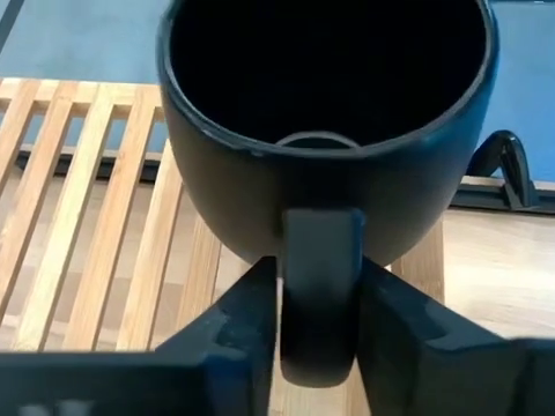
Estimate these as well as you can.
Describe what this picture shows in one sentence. A robot's gripper is holding or reaching for the handle of a dark mug, with a slatted wooden rack and a pale wooden surface beneath it.
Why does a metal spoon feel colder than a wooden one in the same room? Metal conducts heat away from your hand faster than wood does.
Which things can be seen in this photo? A dark mug, black gripper fingers, a slatted wooden rack, a pale wooden surface and a curved black object are in view.
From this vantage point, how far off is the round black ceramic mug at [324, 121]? 15.6 cm.
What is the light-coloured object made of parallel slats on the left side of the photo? A wooden slatted rack
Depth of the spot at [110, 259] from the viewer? 18.0 cm.
